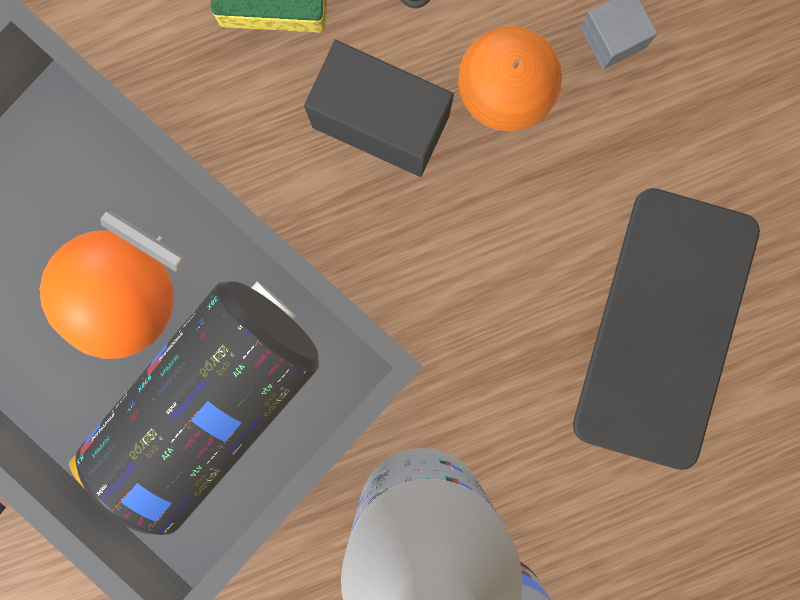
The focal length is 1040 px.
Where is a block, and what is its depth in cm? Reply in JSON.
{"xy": [378, 108], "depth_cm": 57.1}
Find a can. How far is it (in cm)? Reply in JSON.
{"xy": [195, 409], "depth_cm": 49.7}
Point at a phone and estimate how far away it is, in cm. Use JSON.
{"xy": [666, 328], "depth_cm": 61.7}
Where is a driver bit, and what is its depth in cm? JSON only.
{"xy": [143, 241], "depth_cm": 56.7}
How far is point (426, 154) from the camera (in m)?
0.575
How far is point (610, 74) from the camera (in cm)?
63.3
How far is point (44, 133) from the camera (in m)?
0.628
